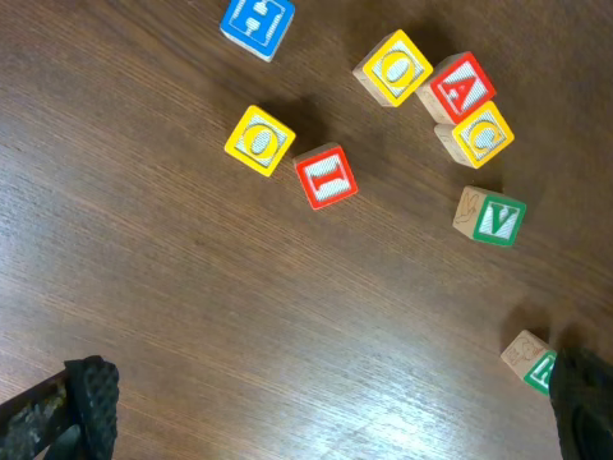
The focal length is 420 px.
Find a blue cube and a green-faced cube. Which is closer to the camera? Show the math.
Blue cube: at (257, 21), depth ≈ 21.6 cm
Green-faced cube: at (489, 216), depth ≈ 26.3 cm
Depths: 21.6 < 26.3
Answer: blue cube
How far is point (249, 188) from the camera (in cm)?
27.2
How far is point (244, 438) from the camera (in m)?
0.33
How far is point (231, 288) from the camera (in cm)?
29.1
